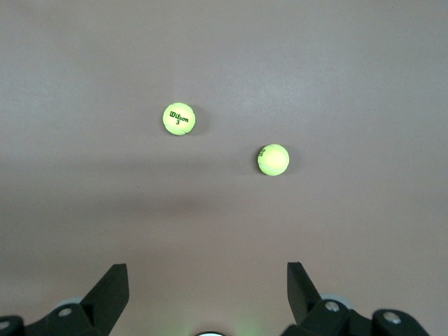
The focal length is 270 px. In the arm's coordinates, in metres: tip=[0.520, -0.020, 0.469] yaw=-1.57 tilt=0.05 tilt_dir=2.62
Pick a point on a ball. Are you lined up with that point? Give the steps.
Ball: pixel (179, 118)
Spot straight below the gripper: (224, 162)
Offset right in the image: about -0.089 m
Offset up in the image: about 0.100 m
Image right, in the arm's axes = (cos(yaw), sin(yaw)) = (cos(-1.57), sin(-1.57)) = (0.001, -1.000)
Image up, in the arm's axes = (-sin(yaw), cos(yaw)) = (1.000, 0.001)
Move = offset right * image right + offset up * image up = -0.089 * (0.001, -1.000) + 0.100 * (1.000, 0.001) = (0.100, 0.089) m
Goal = tip + move = (0.520, -0.020) + (0.100, 0.089) = (0.620, 0.069) m
Length of the move = sqrt(0.100^2 + 0.089^2) = 0.134 m
Lined up (within 0.02 m)? 0.134 >= 0.02, so no
